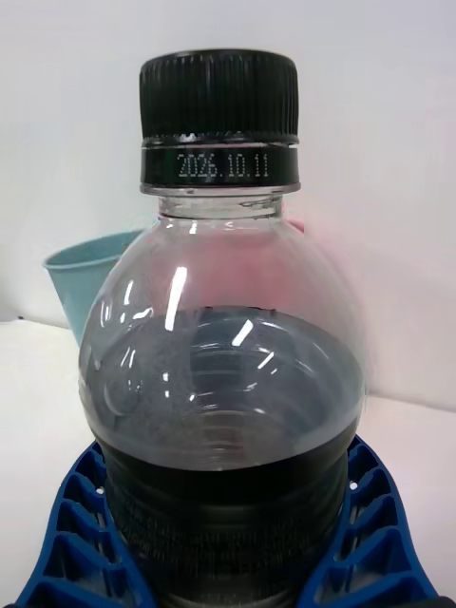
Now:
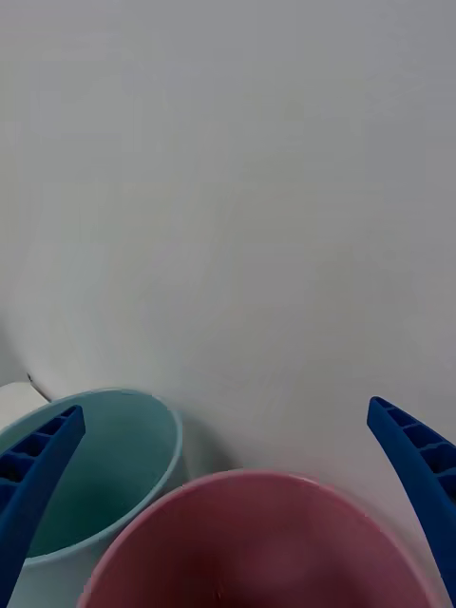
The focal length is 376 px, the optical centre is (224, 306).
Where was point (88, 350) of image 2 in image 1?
[91, 236]
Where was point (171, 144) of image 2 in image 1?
[154, 52]
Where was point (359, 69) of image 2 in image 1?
out of view
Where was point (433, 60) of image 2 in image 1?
out of view
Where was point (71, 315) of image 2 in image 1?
[76, 213]
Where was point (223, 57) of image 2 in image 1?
out of view
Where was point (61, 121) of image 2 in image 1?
[73, 56]
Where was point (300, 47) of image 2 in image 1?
out of view
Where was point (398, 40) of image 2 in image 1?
out of view
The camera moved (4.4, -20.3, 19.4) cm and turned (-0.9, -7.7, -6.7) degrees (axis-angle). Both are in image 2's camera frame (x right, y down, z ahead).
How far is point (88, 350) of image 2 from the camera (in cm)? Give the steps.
Match in image 1: (91, 236)
Lens distortion: small
Corrected for the turn = (91, 236) rotated by (0.9, 7.7, 6.7) degrees = (154, 221)
Shift in y = 221 − 350 = -129 px
Pixels from centre = 221 − 306 = -85 px
Depth = (focal length × move down − pixels from centre × move ahead) ÷ shift = (376 × (-20.3) − (-85) × 19.4) ÷ (-129) = (-7632.8 − (-1649)) ÷ (-129) = -5983.8 ÷ (-129) = 46.4 cm
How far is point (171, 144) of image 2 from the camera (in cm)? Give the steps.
Match in image 1: (154, 52)
Lens distortion: too large to triangulate
Estimated depth ≈ 22.9 cm
